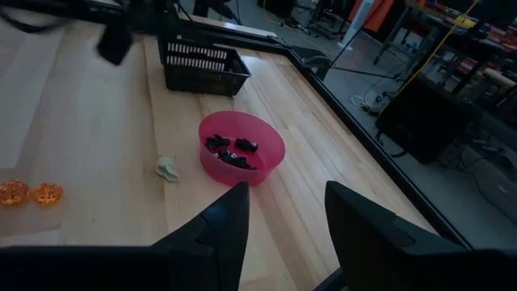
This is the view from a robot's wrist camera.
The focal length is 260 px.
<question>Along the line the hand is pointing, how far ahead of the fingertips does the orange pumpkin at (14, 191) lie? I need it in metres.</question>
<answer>0.120</answer>
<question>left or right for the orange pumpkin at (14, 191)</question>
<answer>left</answer>
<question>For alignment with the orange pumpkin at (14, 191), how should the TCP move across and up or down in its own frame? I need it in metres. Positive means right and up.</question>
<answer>[-0.244, -0.071]</answer>
